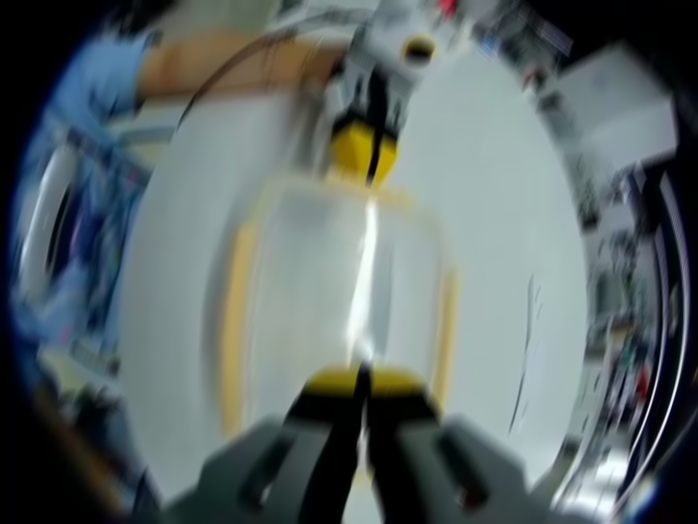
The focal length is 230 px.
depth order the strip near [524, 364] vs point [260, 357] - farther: The strip near [524, 364]
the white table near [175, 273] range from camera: 152 millimeters
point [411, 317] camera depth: 233 millimeters
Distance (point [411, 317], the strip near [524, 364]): 286 millimeters
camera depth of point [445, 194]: 284 millimeters
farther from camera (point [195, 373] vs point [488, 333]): Point [488, 333]
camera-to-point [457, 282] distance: 263 millimeters
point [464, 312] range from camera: 265 millimeters
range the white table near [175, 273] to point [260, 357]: 105 millimeters
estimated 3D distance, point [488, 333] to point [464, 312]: 63 millimeters
